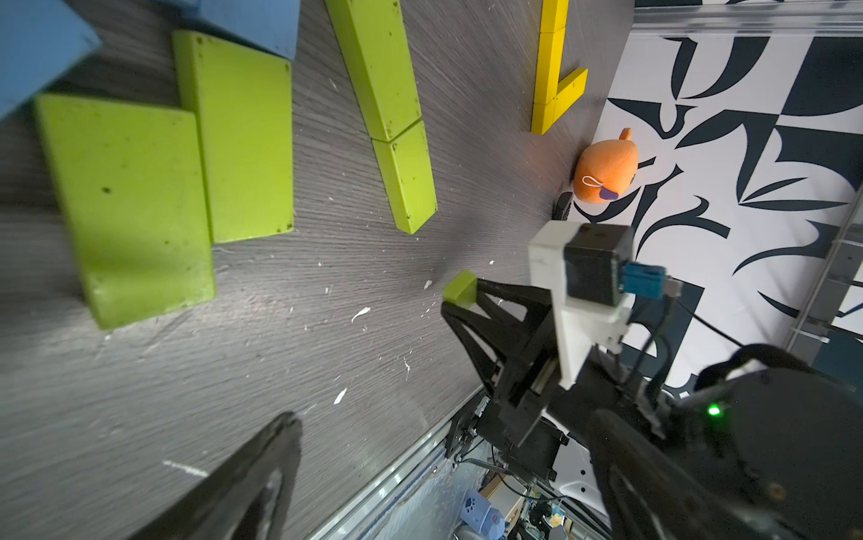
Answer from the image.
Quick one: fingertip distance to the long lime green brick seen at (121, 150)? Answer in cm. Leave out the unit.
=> 11.6
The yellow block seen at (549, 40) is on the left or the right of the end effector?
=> right
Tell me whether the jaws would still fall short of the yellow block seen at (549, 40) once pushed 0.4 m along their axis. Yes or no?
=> no
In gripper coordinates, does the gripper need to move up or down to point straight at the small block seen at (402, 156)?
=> up
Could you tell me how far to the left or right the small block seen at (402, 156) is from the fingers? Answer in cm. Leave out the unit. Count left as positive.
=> +2.0
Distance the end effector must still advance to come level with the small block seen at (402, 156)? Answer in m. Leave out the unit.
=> 0.111
